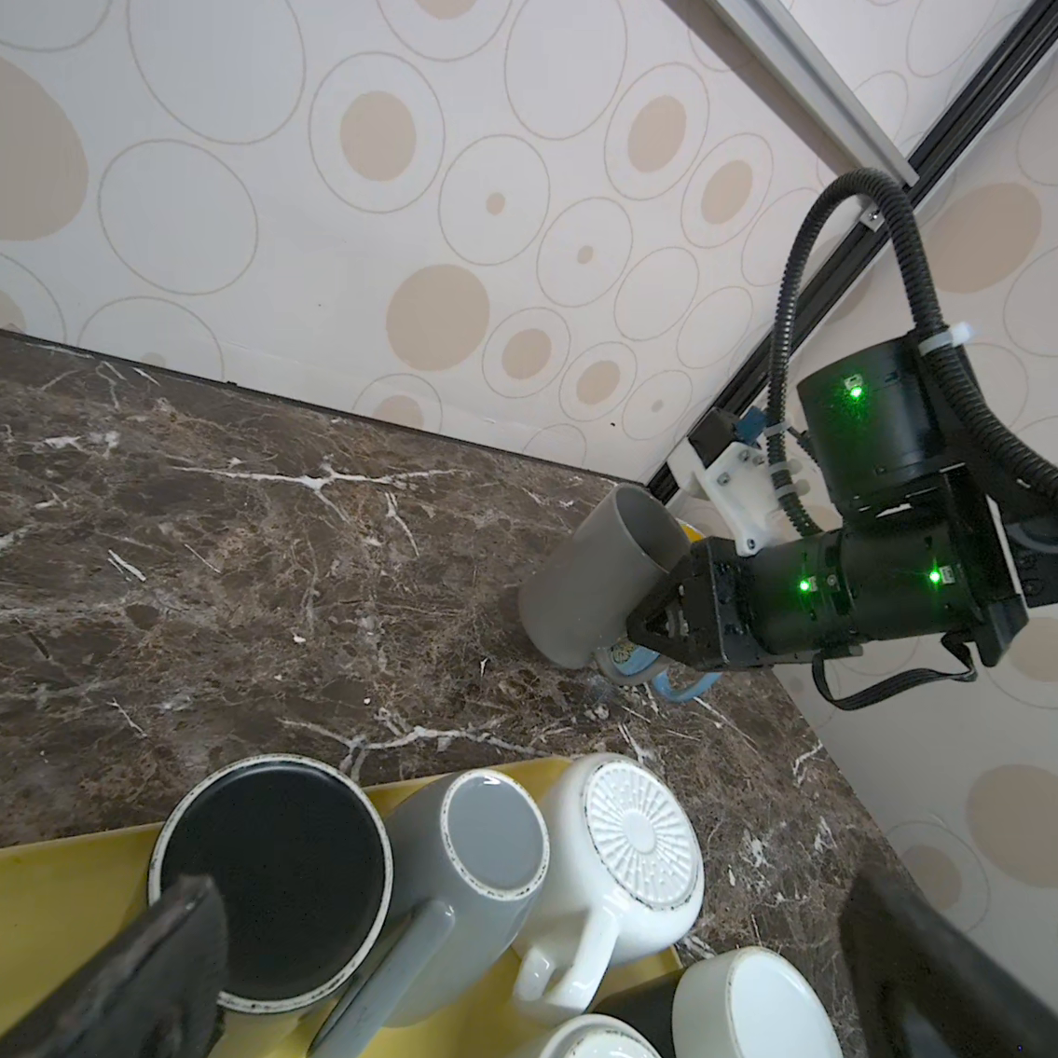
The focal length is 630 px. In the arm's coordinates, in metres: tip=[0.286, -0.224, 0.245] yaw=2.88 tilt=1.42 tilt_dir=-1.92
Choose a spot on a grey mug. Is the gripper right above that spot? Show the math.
Grey mug: at (586, 580)
Where the gripper would land: below the image
Offset right in the image: about 0.122 m
Offset up in the image: about 0.288 m
Image right, in the arm's axes = (cos(yaw), sin(yaw)) = (cos(2.88), sin(2.88)) = (-0.966, 0.259)
Image up, in the arm's axes = (-sin(yaw), cos(yaw)) = (-0.259, -0.966)
Move = offset right * image right + offset up * image up = 0.122 * (-0.966, 0.259) + 0.288 * (-0.259, -0.966) = (-0.192, -0.247) m
Target = tip + move = (0.286, -0.224) + (-0.192, -0.247) = (0.094, -0.471) m
Length of the move = sqrt((-0.192)^2 + (-0.247)^2) = 0.313 m
Lined up (within 0.02 m)? 0.313 >= 0.02, so no
